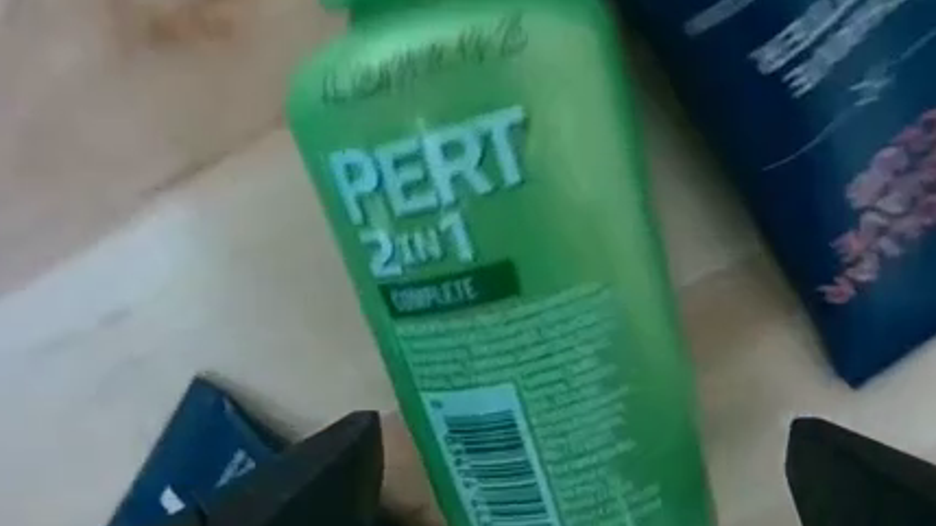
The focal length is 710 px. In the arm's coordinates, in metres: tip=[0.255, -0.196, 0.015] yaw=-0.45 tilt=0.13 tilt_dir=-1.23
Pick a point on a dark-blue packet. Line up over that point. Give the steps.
Dark-blue packet: pixel (867, 118)
Spot straight below the gripper: (588, 444)
Gap right in the image: about 0.029 m
Gap up in the image: about 0.051 m
Image right, in the arm's axes = (cos(yaw), sin(yaw)) = (cos(-0.45), sin(-0.45)) = (0.900, -0.435)
Image up, in the arm's axes = (-sin(yaw), cos(yaw)) = (0.435, 0.900)
Move = gap right * image right + gap up * image up = 0.029 * (0.900, -0.435) + 0.051 * (0.435, 0.900) = (0.048, 0.033) m
Target = tip + move = (0.255, -0.196) + (0.048, 0.033) = (0.303, -0.163) m
Distance to move = sqrt(0.048^2 + 0.033^2) = 0.058 m
Lined up to begin with (within 0.02 m)? 0.058 >= 0.02, so no
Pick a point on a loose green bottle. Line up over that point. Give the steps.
Loose green bottle: pixel (507, 295)
Spot straight below the gripper: (588, 444)
Gap right in the image: about -0.013 m
Gap up in the image: about 0.033 m
Image right, in the arm's axes = (cos(yaw), sin(yaw)) = (cos(-0.45), sin(-0.45)) = (0.900, -0.435)
Image up, in the arm's axes = (-sin(yaw), cos(yaw)) = (0.435, 0.900)
Move = gap right * image right + gap up * image up = -0.013 * (0.900, -0.435) + 0.033 * (0.435, 0.900) = (0.003, 0.035) m
Target = tip + move = (0.255, -0.196) + (0.003, 0.035) = (0.258, -0.161) m
Distance to move = sqrt(0.003^2 + 0.035^2) = 0.035 m
Lined up to begin with (within 0.02 m)? 0.035 >= 0.02, so no
